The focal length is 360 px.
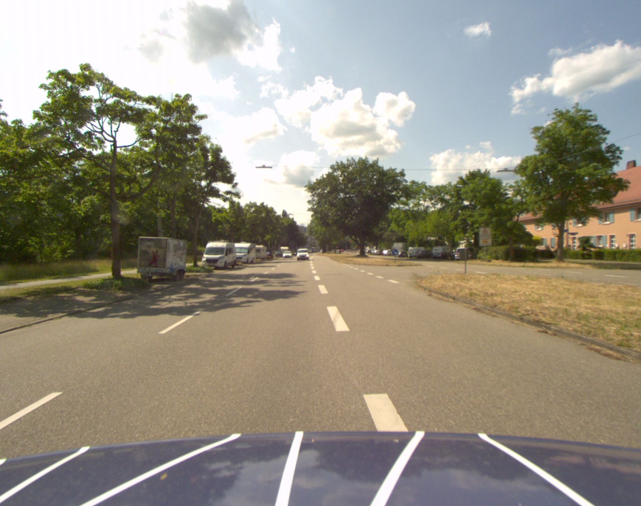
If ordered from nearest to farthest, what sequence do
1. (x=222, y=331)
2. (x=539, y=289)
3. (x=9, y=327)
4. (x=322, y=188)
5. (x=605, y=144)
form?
(x=222, y=331) < (x=9, y=327) < (x=539, y=289) < (x=605, y=144) < (x=322, y=188)

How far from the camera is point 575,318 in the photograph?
25.5 feet

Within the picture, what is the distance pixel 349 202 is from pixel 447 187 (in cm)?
3463

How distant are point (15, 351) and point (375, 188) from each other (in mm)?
50654

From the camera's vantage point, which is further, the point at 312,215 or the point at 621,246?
the point at 312,215

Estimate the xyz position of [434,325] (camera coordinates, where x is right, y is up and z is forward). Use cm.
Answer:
(255, -164, 825)

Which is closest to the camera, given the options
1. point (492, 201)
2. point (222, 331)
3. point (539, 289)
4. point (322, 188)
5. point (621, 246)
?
point (222, 331)

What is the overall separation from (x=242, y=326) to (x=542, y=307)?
7340 millimetres

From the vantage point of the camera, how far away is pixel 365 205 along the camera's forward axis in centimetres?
5647

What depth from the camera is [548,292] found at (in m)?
12.5

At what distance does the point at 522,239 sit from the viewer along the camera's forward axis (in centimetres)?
4639

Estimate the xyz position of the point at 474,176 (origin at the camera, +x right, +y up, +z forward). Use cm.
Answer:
(2337, 1176, 5634)

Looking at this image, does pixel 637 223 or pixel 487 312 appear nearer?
pixel 487 312

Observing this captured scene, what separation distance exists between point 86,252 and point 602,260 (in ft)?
193

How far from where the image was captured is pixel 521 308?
9.12 metres

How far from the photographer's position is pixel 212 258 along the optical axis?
30.7 metres

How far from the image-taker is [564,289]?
1327 centimetres

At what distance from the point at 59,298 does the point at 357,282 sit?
13.1 metres

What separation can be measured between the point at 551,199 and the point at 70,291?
35.2 metres

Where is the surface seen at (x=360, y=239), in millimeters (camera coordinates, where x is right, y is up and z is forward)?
(6666, 2309, 61752)

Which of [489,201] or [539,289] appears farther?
[489,201]

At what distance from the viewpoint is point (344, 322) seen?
8.73 meters

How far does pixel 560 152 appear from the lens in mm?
31472
